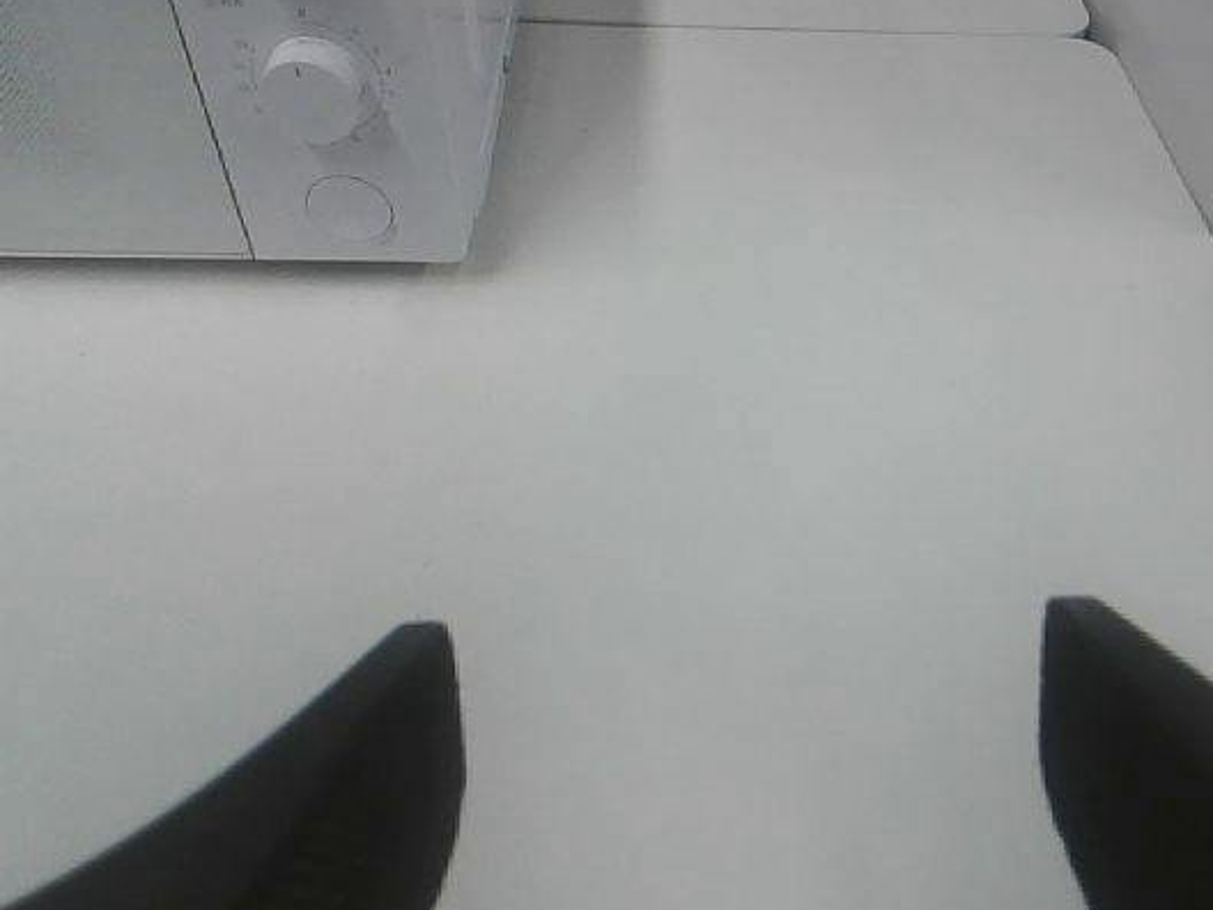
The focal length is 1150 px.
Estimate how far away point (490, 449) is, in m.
0.459
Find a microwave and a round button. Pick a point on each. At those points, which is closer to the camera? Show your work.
Microwave: at (253, 67), depth: about 43.7 cm
Round button: at (350, 210), depth: about 48.9 cm
Comparison: 43.7 < 48.9
Closer: microwave
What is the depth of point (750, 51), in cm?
67.2
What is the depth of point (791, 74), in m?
0.657
